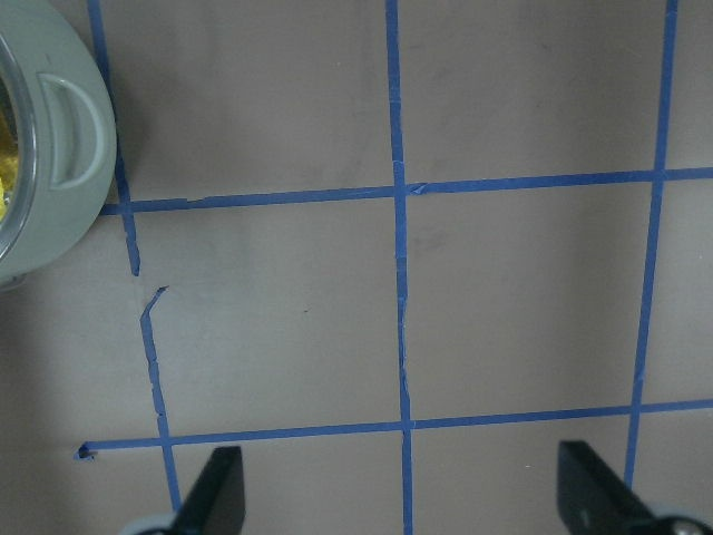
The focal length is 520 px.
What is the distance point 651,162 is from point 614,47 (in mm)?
108

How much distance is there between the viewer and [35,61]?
1.027 feet

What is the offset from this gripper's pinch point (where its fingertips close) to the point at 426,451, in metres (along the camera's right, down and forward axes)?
(0.059, 0.134, 0.382)

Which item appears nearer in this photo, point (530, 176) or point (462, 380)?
point (530, 176)

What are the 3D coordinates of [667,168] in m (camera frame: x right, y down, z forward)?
(0.283, -0.092, 0.472)

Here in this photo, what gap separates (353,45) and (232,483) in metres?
0.39

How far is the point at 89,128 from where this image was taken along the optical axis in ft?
1.15

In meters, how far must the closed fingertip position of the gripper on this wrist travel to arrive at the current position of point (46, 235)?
0.31

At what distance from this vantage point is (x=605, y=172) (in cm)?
47.1

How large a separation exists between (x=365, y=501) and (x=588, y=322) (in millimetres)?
298

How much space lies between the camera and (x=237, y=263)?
0.48 meters

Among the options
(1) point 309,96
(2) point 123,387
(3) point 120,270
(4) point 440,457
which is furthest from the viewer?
(4) point 440,457

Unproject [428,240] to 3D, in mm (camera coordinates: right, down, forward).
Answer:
(65, -27, 482)

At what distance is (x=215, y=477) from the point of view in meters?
0.13

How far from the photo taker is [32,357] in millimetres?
498

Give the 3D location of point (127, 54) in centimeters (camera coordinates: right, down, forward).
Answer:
(-19.1, -17.9, 42.8)

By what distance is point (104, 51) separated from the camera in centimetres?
42.7

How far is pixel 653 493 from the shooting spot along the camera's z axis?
567 millimetres

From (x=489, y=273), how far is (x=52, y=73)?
15.00 inches

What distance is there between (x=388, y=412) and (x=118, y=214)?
0.32 m

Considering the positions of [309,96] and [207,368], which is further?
[207,368]

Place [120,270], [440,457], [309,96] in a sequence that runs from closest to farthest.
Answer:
[309,96] < [120,270] < [440,457]

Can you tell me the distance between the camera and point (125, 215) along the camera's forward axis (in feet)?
1.52

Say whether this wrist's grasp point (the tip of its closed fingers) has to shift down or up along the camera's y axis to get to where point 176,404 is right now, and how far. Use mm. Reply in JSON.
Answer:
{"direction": "down", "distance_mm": 77}

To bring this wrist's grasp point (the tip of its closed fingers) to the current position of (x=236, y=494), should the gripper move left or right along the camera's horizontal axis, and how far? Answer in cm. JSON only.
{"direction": "left", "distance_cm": 4.5}

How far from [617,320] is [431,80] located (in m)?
0.29
